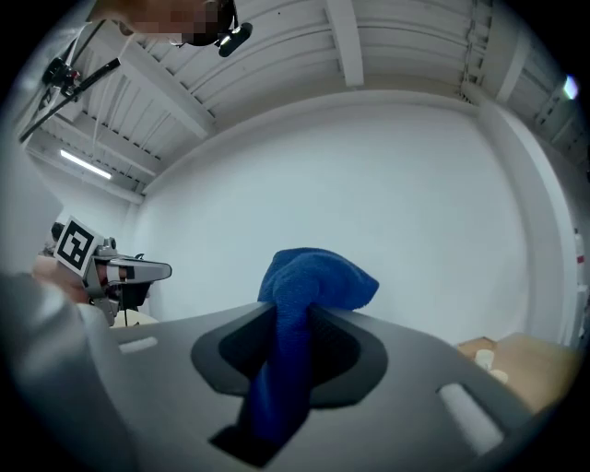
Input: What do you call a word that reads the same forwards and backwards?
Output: A palindrome
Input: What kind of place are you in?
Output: You are in an indoor room with plain white walls and a ceiling with exposed beams.
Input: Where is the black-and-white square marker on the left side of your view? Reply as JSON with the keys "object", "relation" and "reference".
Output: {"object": "black-and-white square marker", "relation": "on", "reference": "hand-held gripper device"}
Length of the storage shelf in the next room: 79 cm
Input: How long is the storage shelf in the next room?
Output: The storage shelf in the next room is 79 cm long.
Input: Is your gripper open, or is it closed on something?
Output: Closed on something
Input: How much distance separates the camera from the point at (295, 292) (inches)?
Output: 4 inches
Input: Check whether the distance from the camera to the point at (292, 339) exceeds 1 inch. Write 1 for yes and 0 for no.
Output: 1
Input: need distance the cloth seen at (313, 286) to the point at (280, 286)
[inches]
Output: 1 inch
